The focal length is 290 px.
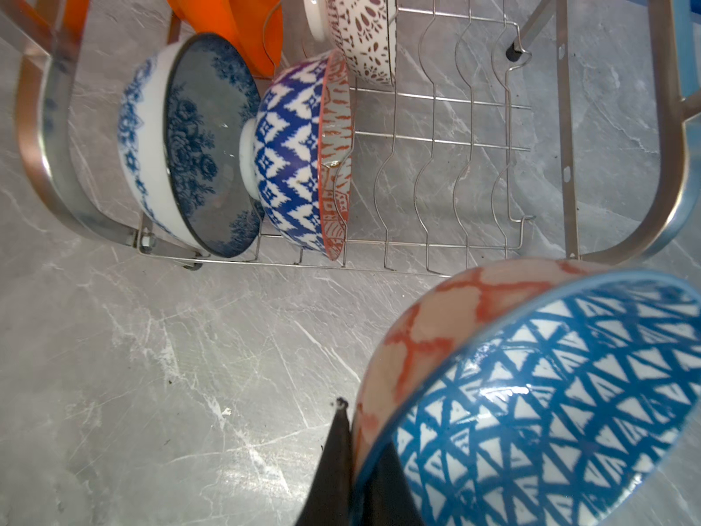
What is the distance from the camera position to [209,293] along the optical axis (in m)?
0.271

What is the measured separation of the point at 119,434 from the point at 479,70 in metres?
0.471

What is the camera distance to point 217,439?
25.9cm

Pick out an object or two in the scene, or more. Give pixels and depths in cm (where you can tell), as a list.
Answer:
- blue-white triangle bowl [540, 391]: 12.3 cm
- blue-white floral bowl [185, 146]

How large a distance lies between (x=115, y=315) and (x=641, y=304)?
345mm

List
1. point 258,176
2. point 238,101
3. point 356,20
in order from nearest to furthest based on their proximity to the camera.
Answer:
1. point 258,176
2. point 356,20
3. point 238,101

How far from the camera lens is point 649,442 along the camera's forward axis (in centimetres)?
10.2

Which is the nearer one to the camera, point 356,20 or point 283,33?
point 356,20

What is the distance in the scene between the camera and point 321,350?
272mm

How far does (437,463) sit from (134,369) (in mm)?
262

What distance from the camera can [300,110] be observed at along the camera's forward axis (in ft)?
0.445

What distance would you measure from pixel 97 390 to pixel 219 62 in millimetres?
266

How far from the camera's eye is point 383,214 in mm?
288

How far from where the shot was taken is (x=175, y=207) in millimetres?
140

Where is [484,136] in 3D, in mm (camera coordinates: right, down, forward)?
(141, -124, 303)

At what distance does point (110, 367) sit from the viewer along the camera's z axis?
0.261 metres

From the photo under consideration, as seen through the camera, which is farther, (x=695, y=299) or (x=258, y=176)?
(x=258, y=176)

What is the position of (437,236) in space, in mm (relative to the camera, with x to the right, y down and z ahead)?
(86, -25, 289)
